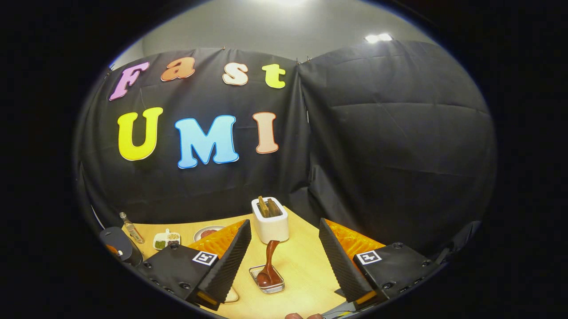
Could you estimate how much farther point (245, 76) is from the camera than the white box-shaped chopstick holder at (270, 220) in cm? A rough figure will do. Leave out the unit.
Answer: 29
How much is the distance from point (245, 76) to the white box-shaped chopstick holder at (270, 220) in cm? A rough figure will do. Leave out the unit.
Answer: 98
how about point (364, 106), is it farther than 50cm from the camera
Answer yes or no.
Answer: Yes
